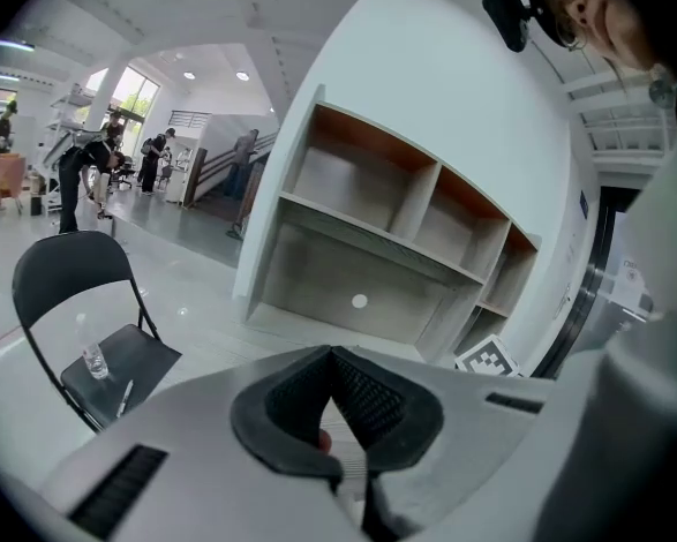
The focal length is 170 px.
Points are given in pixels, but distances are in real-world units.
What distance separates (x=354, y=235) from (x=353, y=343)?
331 mm

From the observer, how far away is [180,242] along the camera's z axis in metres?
1.47

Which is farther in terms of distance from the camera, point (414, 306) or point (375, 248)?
point (414, 306)

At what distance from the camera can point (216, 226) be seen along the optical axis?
2462 mm

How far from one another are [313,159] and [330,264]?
305 millimetres

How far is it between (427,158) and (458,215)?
0.880 feet

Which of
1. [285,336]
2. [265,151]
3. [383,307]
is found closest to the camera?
[285,336]

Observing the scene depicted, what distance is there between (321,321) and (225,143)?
4670 mm

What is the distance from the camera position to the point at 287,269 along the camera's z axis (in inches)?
19.99

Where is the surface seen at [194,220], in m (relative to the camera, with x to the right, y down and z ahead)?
(-2.379, -0.817, 2.284)

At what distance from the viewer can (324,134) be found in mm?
390

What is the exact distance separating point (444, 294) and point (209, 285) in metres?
1.97

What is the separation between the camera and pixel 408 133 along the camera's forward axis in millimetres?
407

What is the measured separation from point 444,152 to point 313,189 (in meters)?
0.43

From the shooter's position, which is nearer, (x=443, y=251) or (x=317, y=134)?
(x=317, y=134)

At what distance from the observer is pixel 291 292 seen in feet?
1.75

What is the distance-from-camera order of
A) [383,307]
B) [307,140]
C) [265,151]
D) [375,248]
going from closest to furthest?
[307,140] < [375,248] < [383,307] < [265,151]

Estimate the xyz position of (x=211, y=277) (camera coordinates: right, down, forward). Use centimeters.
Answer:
(-128.8, 7.5, 152.3)

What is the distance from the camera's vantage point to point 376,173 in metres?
0.45

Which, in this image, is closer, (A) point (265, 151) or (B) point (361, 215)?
(B) point (361, 215)

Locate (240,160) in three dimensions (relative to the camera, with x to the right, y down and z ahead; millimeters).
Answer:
(-2233, -2527, 3213)

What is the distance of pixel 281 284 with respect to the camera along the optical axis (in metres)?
0.52

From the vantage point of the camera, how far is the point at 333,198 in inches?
18.07
